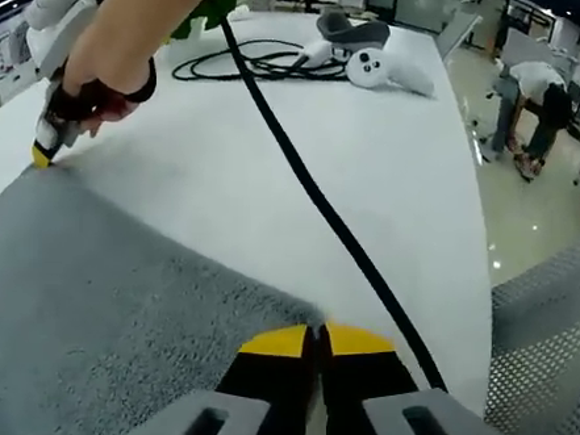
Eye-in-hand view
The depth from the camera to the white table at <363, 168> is 0.225 m.
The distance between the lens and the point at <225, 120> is 0.279 m.
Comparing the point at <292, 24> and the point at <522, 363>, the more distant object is the point at <292, 24>.
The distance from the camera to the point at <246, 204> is 0.192 m.
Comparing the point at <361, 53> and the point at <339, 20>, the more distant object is the point at <339, 20>.
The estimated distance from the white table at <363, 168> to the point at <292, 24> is 0.891 m.
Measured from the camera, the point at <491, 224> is 1.400 m away.
